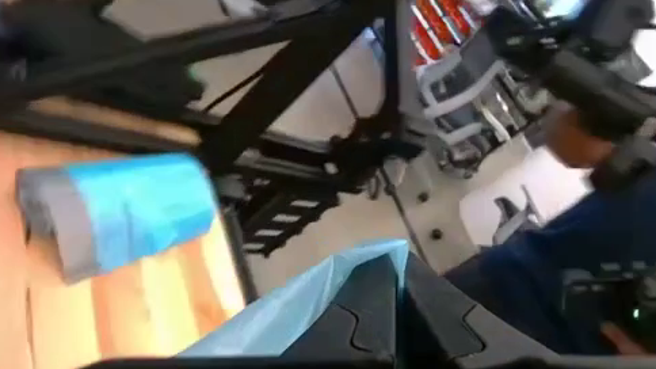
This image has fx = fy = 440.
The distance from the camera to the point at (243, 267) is 46 centimeters.
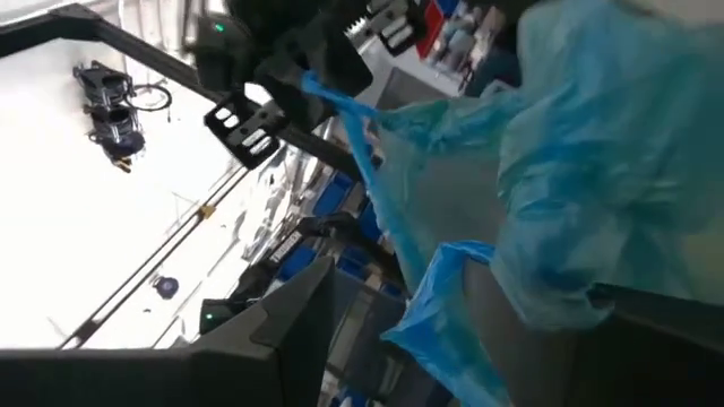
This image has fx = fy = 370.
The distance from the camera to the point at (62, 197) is 276 centimeters.
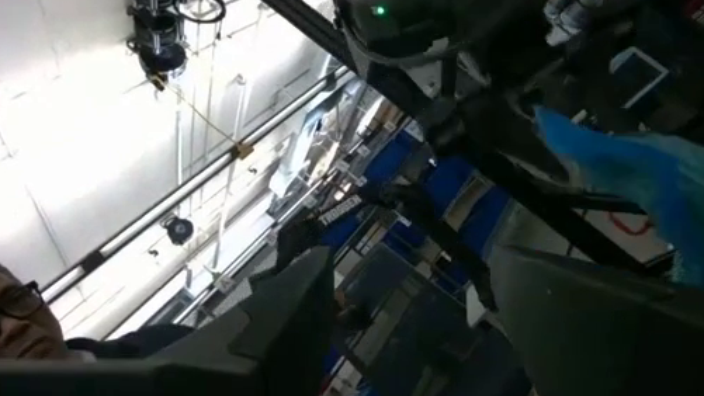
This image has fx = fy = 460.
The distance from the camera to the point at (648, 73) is 215 centimeters.
